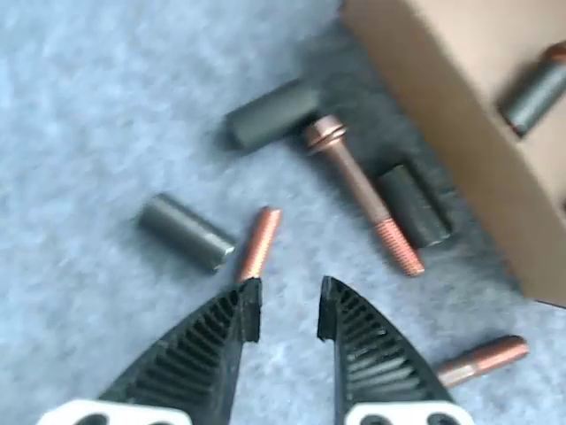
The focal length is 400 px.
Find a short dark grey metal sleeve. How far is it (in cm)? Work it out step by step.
Pixel: (187, 232)
Edges: (144, 204), (226, 259)
Apparent size = √((226 - 144)² + (259 - 204)²) = 99 px
Real size ≈ 3.5 cm
Depth = focal length × real size / apparent size = 400 × 3.5 / 99 = 14.1 cm
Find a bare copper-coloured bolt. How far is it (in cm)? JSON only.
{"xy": [258, 242], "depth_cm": 15.7}
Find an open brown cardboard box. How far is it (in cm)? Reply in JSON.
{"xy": [442, 116], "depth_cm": 15.1}
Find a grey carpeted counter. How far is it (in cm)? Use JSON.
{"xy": [107, 88], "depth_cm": 16.0}
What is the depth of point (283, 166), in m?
0.17
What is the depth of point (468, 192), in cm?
16.9
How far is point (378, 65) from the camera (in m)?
0.17
